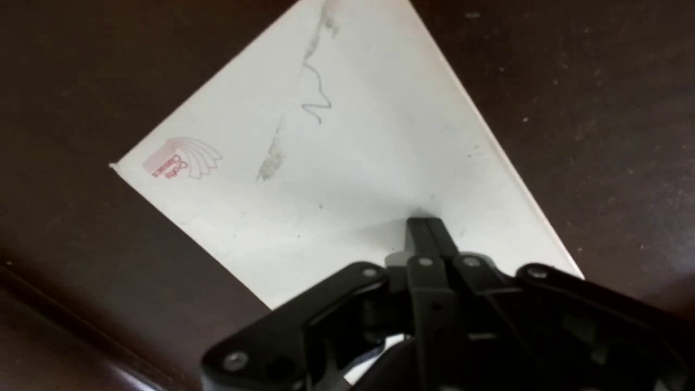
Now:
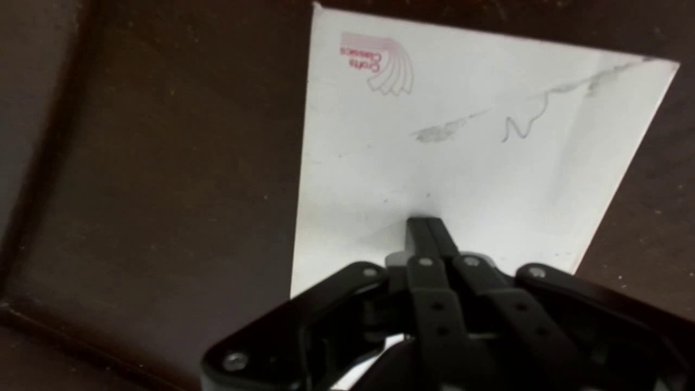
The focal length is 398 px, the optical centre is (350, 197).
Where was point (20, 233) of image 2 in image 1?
out of view
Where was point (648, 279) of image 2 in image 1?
[604, 245]
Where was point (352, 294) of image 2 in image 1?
on the gripper
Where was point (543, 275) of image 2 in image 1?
on the gripper
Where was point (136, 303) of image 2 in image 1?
[27, 175]
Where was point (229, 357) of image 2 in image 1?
on the gripper
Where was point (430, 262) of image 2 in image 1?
on the gripper
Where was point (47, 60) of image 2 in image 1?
out of view
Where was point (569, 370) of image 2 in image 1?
on the gripper
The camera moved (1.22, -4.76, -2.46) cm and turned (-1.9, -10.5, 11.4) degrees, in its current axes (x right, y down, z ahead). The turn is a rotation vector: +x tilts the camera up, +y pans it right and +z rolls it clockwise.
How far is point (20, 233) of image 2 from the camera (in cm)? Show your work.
Same point in image 1: out of view, so can't triangulate
Depth ≈ 19.1 cm
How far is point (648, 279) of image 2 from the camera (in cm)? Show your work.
Same point in image 1: (604, 245)
Lens distortion: small
Without the rotation = (604, 245) rotated by (1.9, 10.5, -11.4) degrees = (725, 171)
Parallax in y = 171 - 279 = -108 px
Pixels from centre = 171 - 197 = -26 px
Depth = (focal length · move down - pixels from centre · move ahead) / parallax = (398 · (-4.76) - (-26) · (-2.46)) / (-108) = (-1894.48 - 63.96) / (-108) = -1958.44 / (-108) = 18.1 cm
